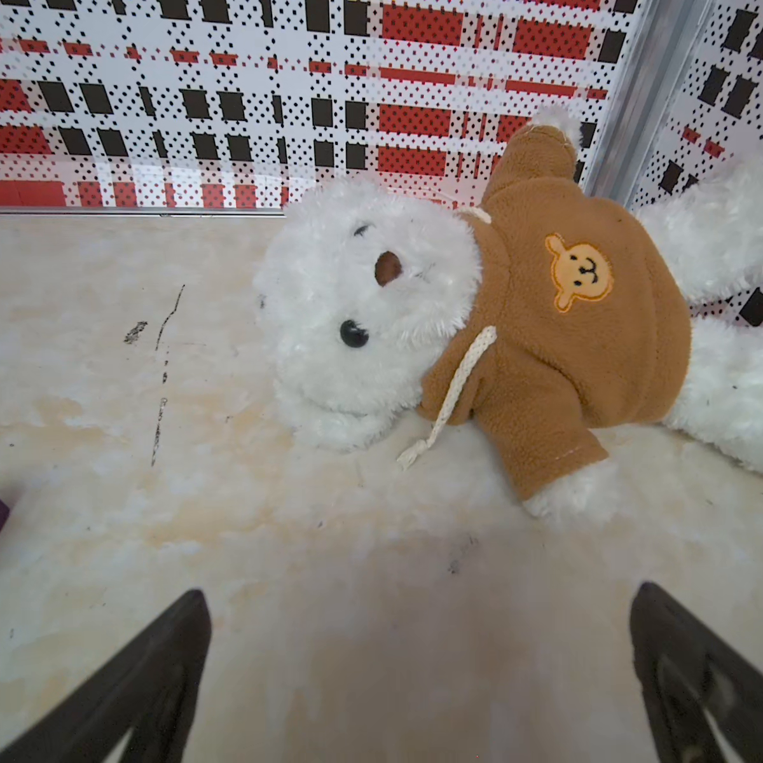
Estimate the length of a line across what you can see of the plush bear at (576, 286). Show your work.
Physical size: about 20.6 cm
Edge pixels: (561, 110), (595, 492)
Size in pixels = sqrt((595 - 561)^2 + (492 - 110)^2) = 384 px
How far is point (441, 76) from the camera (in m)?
0.388
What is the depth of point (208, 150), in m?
0.406
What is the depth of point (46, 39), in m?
0.335
